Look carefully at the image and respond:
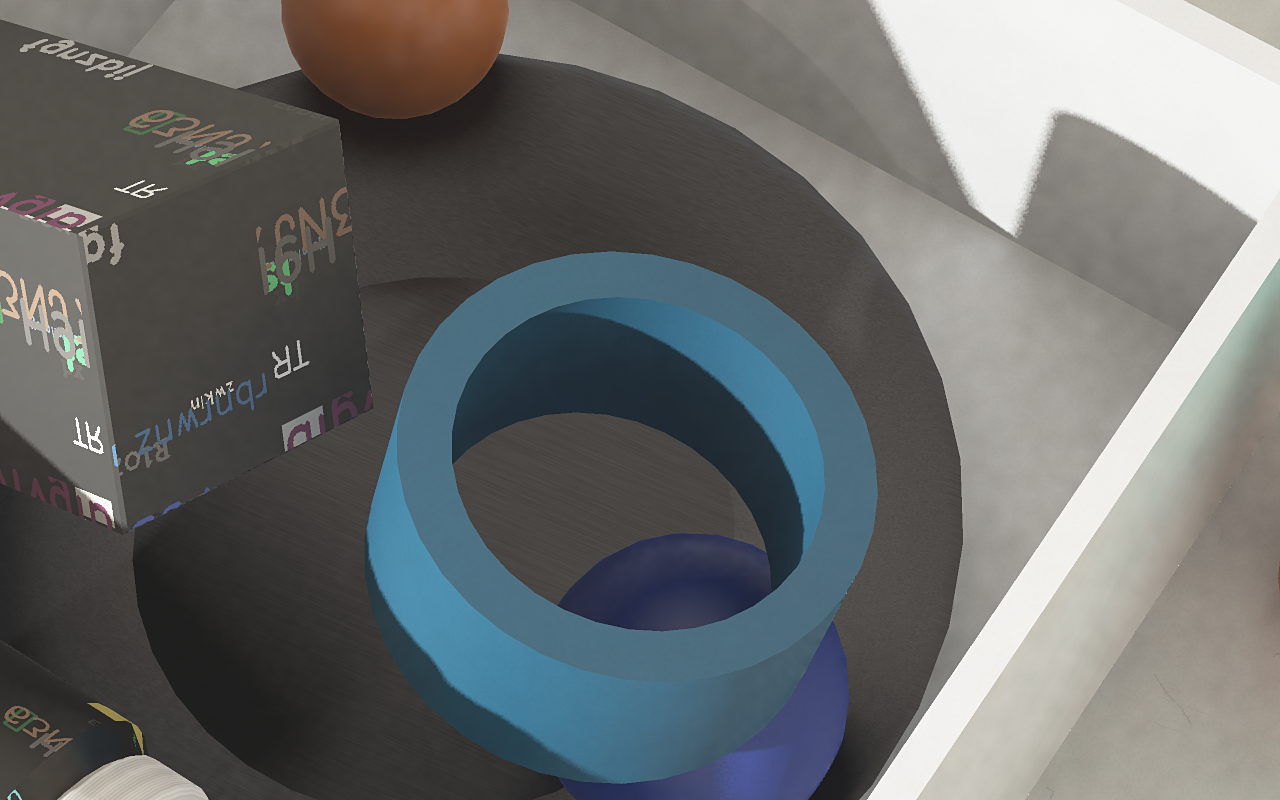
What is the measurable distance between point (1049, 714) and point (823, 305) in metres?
0.12

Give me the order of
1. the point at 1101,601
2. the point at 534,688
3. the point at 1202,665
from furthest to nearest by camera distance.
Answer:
the point at 1202,665
the point at 1101,601
the point at 534,688

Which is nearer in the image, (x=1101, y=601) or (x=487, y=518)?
(x=1101, y=601)

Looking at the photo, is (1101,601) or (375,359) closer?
(1101,601)

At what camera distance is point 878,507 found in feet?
2.91

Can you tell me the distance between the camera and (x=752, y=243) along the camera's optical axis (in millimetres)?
922

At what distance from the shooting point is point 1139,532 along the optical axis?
0.82 metres

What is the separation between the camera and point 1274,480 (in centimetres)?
91.2

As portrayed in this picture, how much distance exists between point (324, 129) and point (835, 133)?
19.8cm

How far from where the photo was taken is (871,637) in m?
0.87

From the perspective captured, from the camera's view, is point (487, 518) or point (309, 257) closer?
point (309, 257)

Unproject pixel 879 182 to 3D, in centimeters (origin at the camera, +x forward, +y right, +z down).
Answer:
(94.9, 5.9, -5.4)

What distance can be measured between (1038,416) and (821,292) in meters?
0.06

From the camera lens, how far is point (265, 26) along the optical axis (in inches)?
38.33

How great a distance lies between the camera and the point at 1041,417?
3.010 feet

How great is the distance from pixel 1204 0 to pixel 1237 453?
141mm

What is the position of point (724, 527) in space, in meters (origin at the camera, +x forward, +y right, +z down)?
(0.900, 0.020, 0.030)

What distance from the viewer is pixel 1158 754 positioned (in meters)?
0.88

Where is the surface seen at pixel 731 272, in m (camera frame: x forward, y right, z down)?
(0.922, 0.022, -0.031)

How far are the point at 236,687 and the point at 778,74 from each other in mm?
203

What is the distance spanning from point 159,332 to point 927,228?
243 millimetres

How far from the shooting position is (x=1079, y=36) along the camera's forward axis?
2.798ft

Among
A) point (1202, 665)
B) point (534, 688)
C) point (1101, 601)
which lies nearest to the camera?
point (534, 688)
